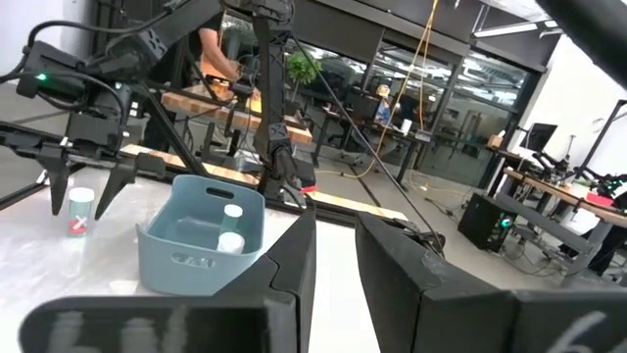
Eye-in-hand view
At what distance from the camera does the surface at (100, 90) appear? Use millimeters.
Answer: 447mm
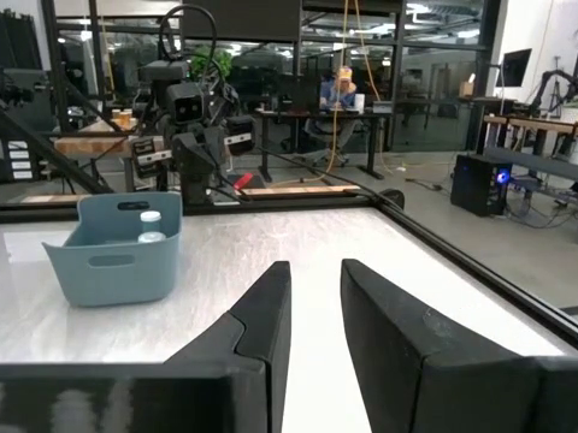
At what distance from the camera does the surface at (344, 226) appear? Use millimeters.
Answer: 705mm
